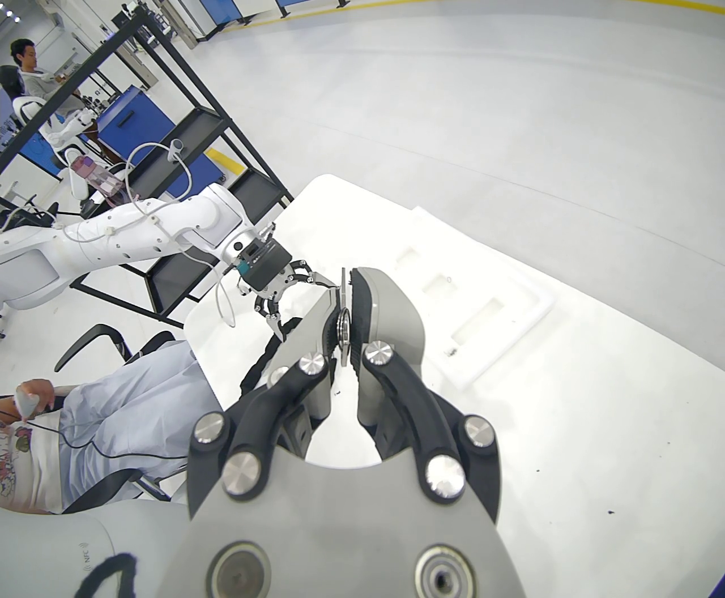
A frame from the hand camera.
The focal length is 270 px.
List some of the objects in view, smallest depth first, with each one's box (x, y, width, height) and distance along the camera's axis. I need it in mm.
1. white foam tray: [383, 207, 172, 183]; 446 mm
2. black fabric strap: [240, 318, 61, 78]; 551 mm
3. black office chair: [53, 324, 133, 190]; 583 mm
4. clear pink plastic bottle: [71, 156, 59, 48]; 870 mm
5. black metal shelf cart: [0, 6, 293, 321]; 1212 mm
6. blue tool cabinet: [98, 86, 125, 111]; 1577 mm

